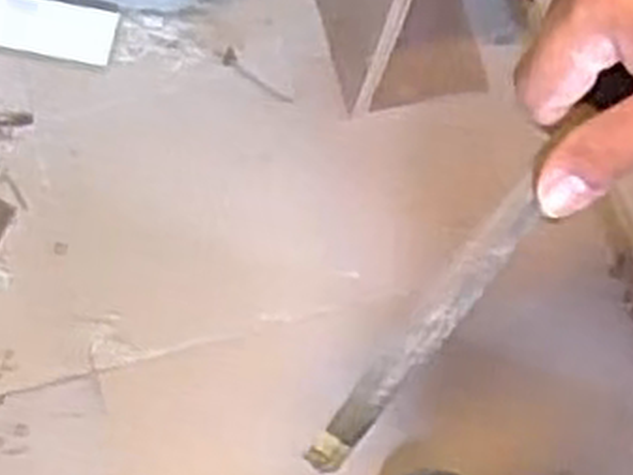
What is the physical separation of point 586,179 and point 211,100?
3.333ft

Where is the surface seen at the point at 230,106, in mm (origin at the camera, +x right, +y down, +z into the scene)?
(-101, -154, 1421)

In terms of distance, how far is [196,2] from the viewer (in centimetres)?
146.1

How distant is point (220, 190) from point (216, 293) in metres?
0.126

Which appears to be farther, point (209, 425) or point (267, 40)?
point (267, 40)

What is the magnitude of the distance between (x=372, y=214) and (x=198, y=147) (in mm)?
215

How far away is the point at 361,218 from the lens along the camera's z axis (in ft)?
4.562

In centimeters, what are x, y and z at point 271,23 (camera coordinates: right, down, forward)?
(-5.4, -25.6, 145.3)

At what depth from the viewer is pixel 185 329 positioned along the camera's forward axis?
51.88 inches

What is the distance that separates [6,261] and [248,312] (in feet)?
0.897

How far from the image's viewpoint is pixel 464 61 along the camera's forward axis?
1.477 m

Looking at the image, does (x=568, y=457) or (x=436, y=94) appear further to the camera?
(x=436, y=94)

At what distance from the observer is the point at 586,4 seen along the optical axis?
40.9cm

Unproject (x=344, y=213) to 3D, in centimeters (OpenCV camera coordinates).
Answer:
(3.1, -2.8, 139.1)

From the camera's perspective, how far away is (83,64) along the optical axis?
4.638 ft

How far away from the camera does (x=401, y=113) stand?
1419mm

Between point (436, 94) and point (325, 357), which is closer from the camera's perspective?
point (325, 357)

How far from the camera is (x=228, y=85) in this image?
1.428 metres

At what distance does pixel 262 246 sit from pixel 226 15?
29.3 centimetres

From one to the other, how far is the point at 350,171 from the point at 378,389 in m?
0.991

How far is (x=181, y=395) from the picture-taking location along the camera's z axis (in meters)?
1.301
